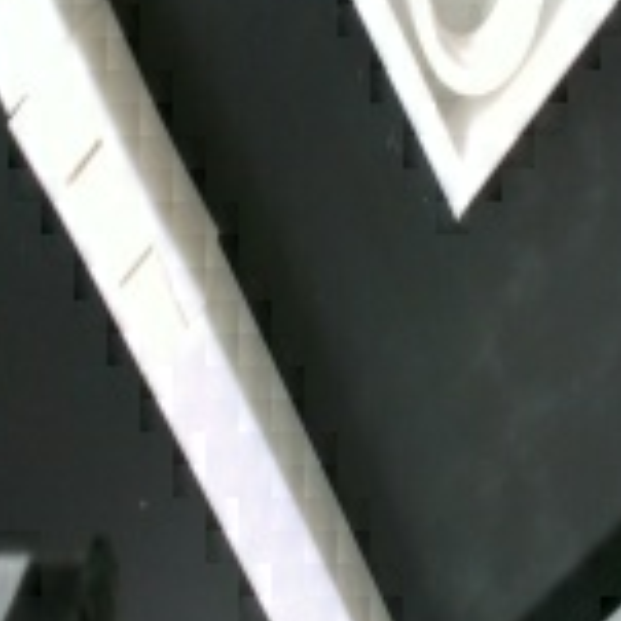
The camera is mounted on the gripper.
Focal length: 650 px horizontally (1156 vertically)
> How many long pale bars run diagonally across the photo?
One
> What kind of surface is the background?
A dark, nearly black, smooth-looking surface
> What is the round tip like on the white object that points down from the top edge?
It isn't round; it comes to a sharp point
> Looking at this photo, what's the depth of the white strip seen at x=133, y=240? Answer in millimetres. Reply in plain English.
The distance between the lens and the white strip seen at x=133, y=240 is 173 millimetres.
